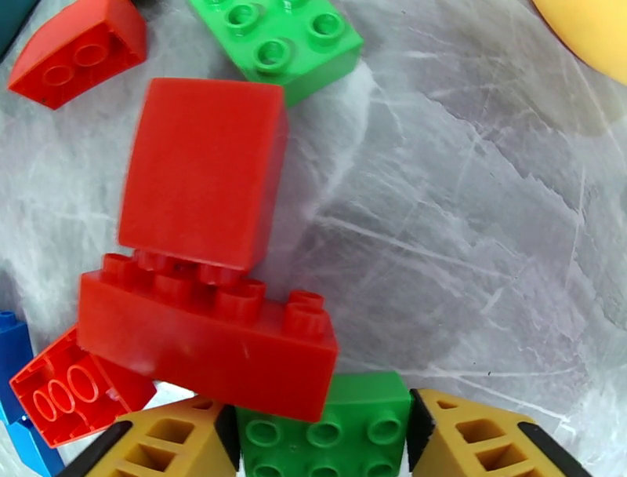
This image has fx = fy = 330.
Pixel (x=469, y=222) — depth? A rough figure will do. 10 centimetres from the camera.
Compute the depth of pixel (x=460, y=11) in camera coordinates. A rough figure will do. I'd say 9 centimetres.
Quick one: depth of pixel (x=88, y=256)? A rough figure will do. Around 9 centimetres.
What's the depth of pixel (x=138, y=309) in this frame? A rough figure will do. Estimated at 6 centimetres.
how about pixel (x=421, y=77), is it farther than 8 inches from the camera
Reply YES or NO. NO.
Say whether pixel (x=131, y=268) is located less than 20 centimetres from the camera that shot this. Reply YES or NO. YES.
